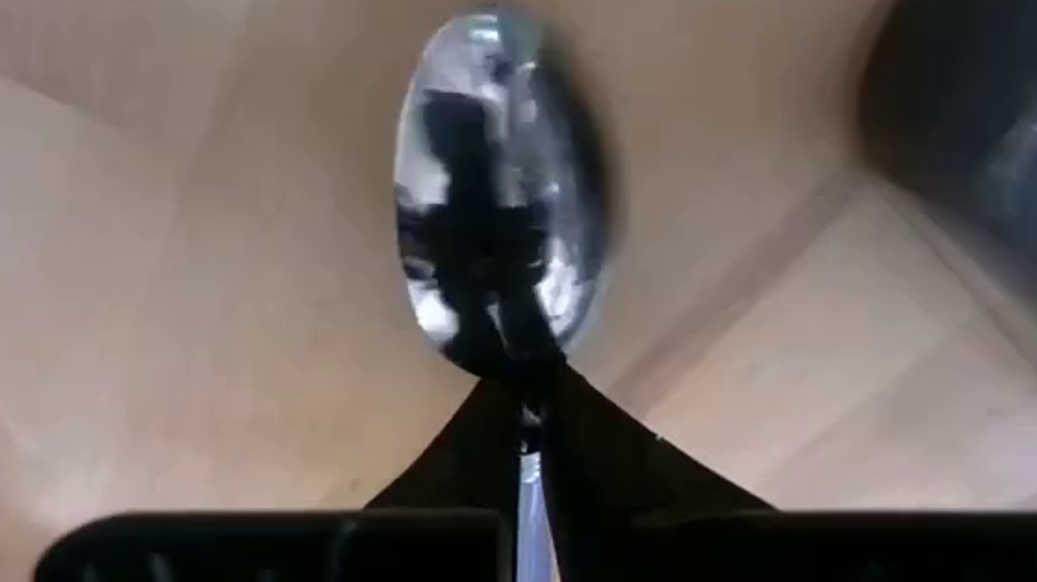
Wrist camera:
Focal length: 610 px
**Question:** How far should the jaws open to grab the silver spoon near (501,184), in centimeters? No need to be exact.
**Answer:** My estimate is 3 cm.

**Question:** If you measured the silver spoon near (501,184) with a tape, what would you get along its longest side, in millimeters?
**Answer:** 53 mm.

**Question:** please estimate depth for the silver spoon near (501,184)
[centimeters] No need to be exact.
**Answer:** Roughly 8 cm from the viewpoint.

